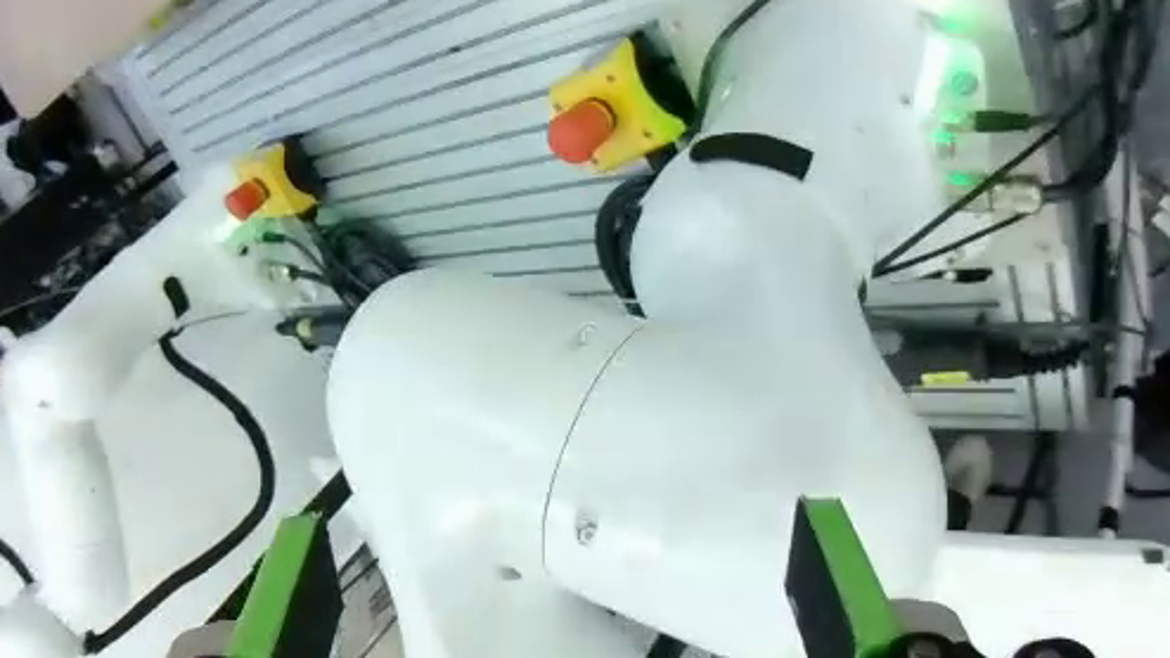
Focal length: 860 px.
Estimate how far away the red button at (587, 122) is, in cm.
61.1
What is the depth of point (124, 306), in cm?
91.8
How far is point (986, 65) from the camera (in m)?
0.481
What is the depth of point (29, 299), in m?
2.780
